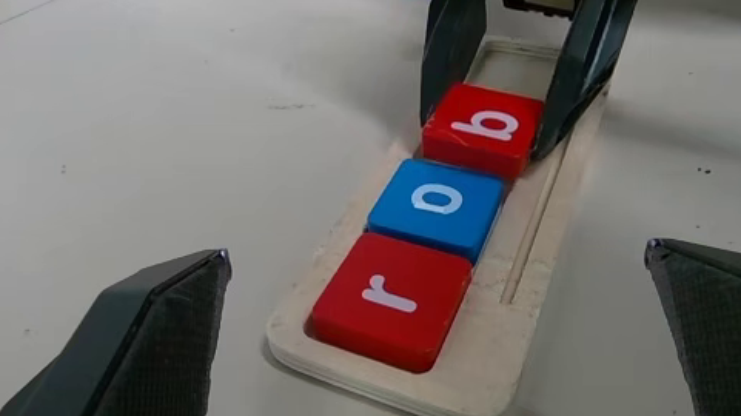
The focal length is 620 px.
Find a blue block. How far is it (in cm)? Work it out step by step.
Pixel: (436, 205)
Edges: (385, 189), (492, 223)
Size in pixels = √((492 − 385)² + (223 − 189)²) = 112 px
Physical size ≈ 2.8 cm
Distance from the camera = focal length × physical size ÷ size in pixels = 620 × 2.8 ÷ 112 = 15.5 cm
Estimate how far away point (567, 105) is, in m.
0.17
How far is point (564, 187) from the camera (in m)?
0.16
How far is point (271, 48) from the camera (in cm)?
23.7
